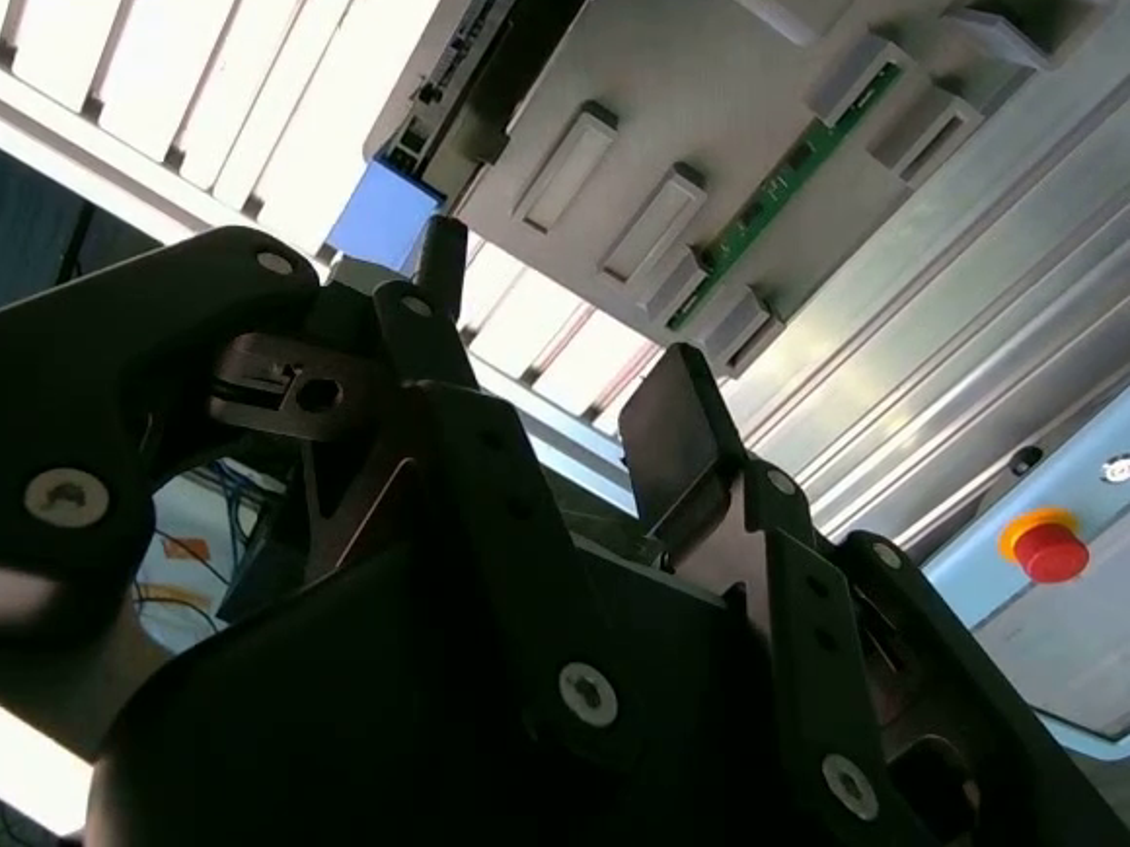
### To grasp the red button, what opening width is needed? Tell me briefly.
In reality, the red button is 2.8 cm wide.

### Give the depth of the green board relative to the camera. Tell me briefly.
The green board has a depth from the camera of 30.6 cm.

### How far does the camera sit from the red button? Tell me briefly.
The camera is separated from the red button by 36.5 cm.

